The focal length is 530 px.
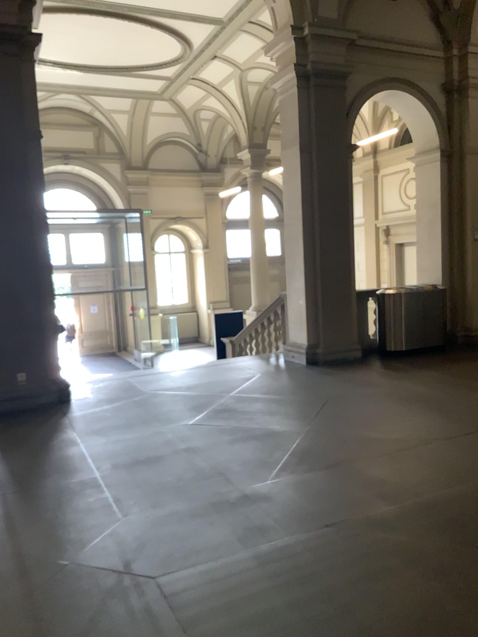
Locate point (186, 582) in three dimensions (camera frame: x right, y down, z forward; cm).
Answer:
(-25, 131, 258)

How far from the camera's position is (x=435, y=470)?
3734 millimetres

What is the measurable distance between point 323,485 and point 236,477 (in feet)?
2.06

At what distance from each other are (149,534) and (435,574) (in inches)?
60.3

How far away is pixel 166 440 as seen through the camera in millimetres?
4719

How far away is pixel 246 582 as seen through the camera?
2.55 meters

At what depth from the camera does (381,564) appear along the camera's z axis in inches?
104

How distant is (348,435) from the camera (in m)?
4.56

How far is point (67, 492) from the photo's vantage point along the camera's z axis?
12.1ft

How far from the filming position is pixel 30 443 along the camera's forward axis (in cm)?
479

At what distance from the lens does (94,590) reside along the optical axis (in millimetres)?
2566

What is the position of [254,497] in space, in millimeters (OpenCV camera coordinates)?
(104, 1211, 3473)

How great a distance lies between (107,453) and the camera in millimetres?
4449

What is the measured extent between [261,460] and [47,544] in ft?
5.56

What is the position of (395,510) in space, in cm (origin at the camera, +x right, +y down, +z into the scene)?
(94, 118, 318)
